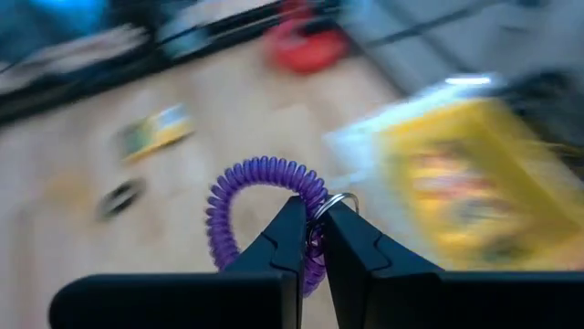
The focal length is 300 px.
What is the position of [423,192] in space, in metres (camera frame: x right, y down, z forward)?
(0.122, 0.027, 0.272)

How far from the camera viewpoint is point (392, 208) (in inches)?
11.33

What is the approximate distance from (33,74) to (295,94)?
503 millimetres

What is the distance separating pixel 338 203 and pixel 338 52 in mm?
530

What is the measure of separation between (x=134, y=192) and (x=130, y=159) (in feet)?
0.207

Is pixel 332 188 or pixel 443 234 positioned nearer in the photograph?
pixel 443 234

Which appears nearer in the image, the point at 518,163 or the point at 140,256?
the point at 518,163

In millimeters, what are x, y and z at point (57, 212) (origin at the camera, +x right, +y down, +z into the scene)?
(-349, 74, 440)

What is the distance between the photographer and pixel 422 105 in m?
0.350

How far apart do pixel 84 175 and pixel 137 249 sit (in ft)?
0.542

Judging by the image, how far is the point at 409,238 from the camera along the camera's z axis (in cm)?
27.3

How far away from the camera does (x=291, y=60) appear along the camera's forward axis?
0.560 m

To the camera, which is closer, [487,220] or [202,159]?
[487,220]

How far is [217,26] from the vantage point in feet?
2.038

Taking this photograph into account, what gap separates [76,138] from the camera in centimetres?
50.8

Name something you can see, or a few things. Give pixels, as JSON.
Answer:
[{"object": "purple coil ring", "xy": [265, 215]}]

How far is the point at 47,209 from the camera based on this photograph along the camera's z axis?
44.3 cm

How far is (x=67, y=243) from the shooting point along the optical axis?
0.417 metres
